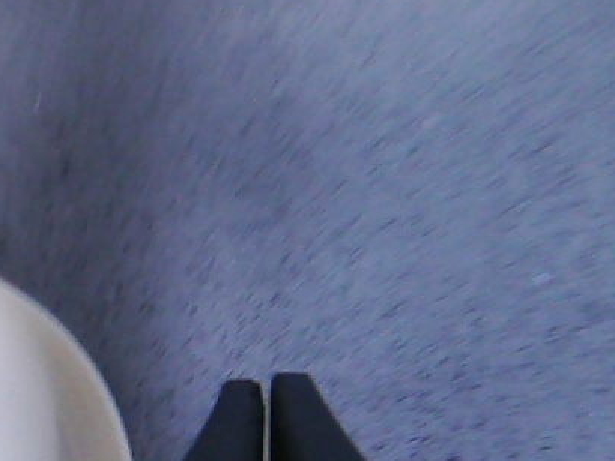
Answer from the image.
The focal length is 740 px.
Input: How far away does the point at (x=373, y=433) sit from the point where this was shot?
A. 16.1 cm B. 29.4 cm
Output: B
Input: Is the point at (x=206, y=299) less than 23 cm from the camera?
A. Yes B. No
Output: B
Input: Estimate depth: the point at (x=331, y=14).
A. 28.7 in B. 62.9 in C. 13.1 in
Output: C
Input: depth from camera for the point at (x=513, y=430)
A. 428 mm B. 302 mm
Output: B
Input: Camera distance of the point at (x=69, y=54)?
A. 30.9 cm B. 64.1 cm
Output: A
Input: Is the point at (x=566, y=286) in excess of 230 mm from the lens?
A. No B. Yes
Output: B
